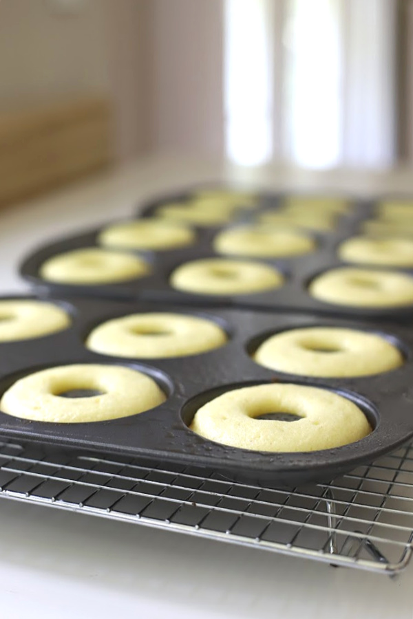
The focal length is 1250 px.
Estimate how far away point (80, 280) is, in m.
0.81
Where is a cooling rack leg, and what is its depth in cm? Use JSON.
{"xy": [331, 521], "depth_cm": 50.3}
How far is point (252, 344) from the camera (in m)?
0.66
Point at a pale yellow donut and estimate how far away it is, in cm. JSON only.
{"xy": [281, 435], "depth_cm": 54.0}
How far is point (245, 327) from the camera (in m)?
0.69
